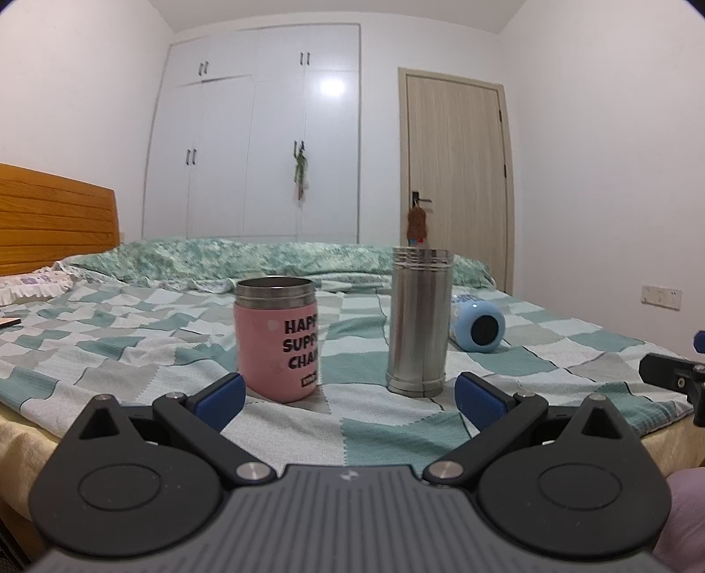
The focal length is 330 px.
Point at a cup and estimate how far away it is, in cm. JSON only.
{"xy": [275, 309], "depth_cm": 28.4}
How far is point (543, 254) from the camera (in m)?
2.048
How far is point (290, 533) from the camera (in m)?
0.043
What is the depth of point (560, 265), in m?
1.852
